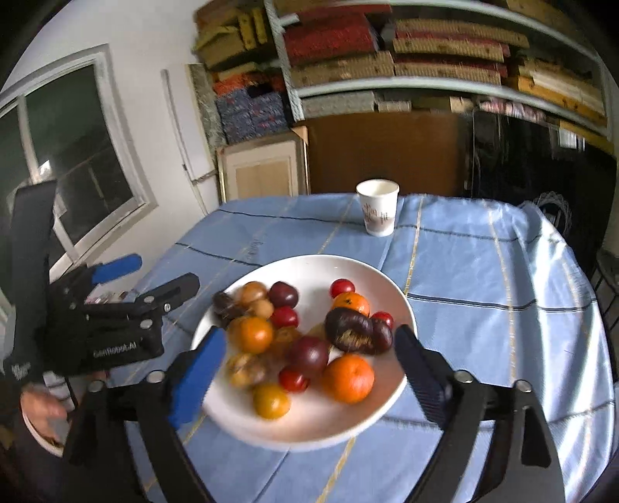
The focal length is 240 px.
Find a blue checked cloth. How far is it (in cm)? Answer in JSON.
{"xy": [501, 297], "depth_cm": 24.9}
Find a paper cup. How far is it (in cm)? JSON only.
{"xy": [375, 215], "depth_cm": 38.7}
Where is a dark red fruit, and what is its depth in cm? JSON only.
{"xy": [293, 381], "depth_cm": 20.4}
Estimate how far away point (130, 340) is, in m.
0.098
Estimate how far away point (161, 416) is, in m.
0.051
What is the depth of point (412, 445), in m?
0.156
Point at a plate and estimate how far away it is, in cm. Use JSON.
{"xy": [317, 421], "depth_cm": 18.6}
